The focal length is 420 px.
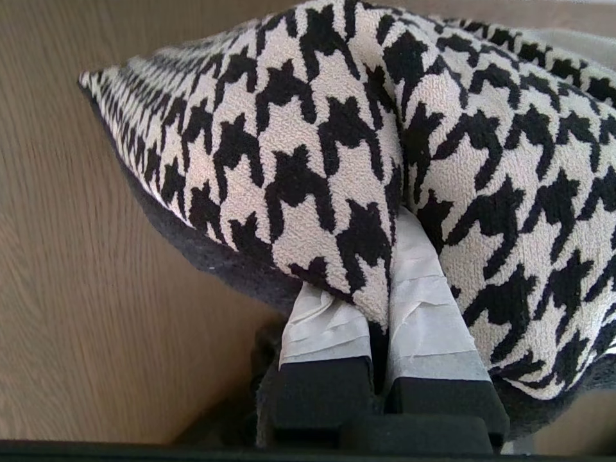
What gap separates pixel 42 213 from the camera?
18.04 inches

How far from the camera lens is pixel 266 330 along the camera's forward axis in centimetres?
64.0

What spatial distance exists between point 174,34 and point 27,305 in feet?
1.12

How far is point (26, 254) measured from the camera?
0.46m

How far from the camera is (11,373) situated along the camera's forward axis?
483mm

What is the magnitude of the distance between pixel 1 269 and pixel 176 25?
0.32 metres

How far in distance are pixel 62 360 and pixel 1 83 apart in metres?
0.31

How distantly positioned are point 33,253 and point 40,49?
209mm

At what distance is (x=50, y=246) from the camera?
469 millimetres

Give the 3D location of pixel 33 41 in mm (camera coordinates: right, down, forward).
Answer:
(-271, -188, 431)

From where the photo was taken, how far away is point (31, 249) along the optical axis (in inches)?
18.11

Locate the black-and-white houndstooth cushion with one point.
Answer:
(492, 161)

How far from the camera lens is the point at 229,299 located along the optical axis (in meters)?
0.59

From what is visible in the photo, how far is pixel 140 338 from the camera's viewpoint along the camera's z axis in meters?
0.54

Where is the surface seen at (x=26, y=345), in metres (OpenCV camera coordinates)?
(-0.314, 0.128, 0.481)
